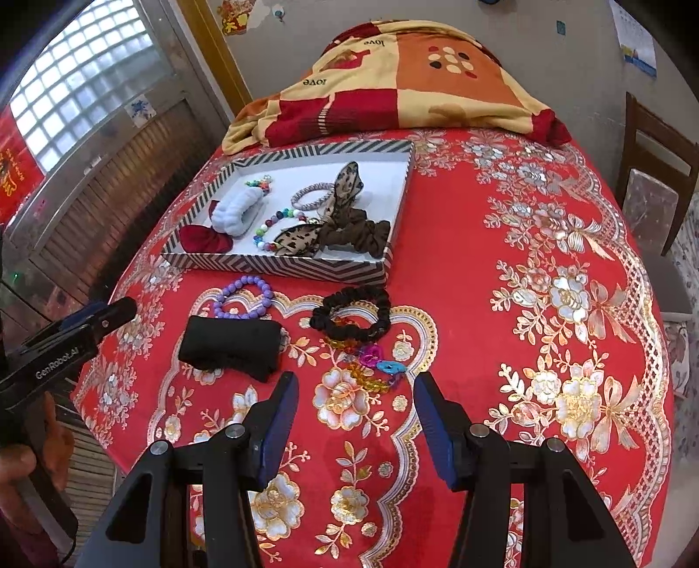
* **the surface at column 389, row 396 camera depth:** 198 millimeters
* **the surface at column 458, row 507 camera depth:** 142 millimeters
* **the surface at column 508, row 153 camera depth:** 319 millimeters
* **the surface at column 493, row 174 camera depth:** 296 millimeters
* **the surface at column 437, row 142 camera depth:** 360 millimeters
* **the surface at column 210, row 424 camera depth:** 215 millimeters
